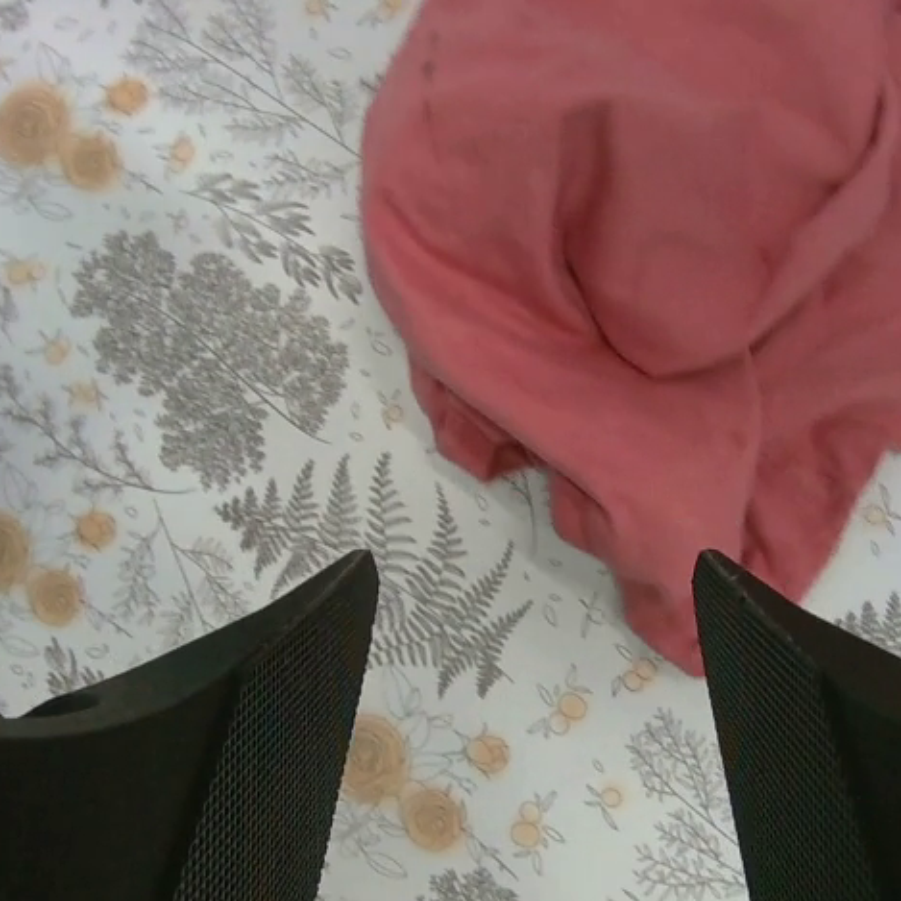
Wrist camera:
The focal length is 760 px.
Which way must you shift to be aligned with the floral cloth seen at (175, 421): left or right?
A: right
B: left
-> B
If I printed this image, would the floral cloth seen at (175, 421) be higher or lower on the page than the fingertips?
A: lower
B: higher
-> B
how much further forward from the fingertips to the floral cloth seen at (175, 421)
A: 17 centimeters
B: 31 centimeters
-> A
